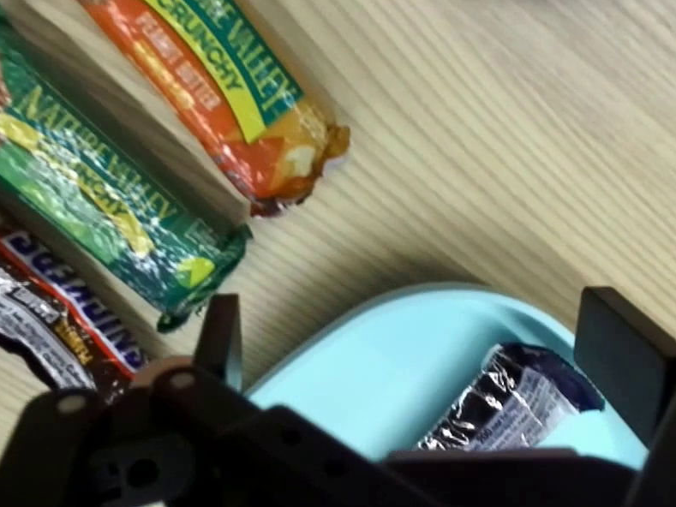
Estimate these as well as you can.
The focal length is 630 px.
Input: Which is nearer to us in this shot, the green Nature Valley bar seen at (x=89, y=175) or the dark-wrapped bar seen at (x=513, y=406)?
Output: The green Nature Valley bar
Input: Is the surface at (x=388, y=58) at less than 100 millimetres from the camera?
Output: No
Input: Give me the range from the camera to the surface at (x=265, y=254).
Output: 248 millimetres
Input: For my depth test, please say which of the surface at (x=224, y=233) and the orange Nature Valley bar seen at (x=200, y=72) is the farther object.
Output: The surface at (x=224, y=233)
